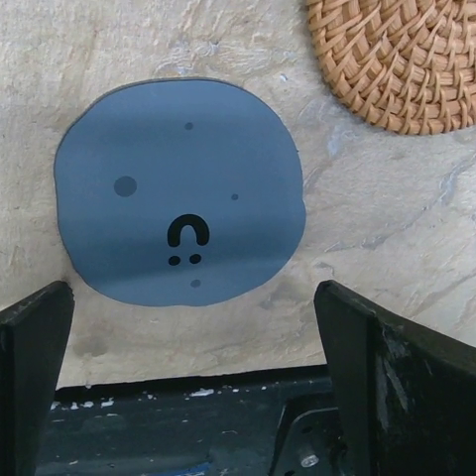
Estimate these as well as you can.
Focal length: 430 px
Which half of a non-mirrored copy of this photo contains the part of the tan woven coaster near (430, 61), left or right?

right

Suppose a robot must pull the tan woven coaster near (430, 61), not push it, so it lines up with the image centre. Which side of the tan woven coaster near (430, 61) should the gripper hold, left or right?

left

